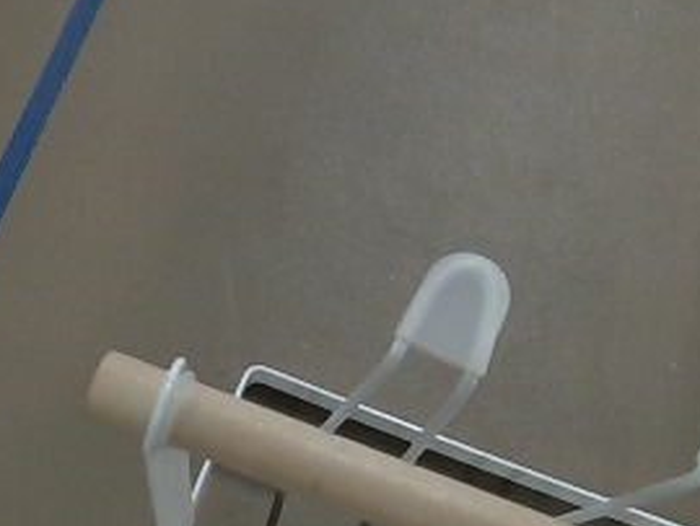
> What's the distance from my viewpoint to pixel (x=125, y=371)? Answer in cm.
Approximately 22.9 cm.
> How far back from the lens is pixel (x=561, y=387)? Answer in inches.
Pixel (x=561, y=387) sits about 16.7 in away.
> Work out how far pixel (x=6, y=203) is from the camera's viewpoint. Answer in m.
Close to 0.430 m.
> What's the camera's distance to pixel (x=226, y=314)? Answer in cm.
It's about 42.1 cm away.
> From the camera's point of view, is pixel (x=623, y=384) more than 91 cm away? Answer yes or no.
no
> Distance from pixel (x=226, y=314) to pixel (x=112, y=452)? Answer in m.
Roughly 0.063 m.
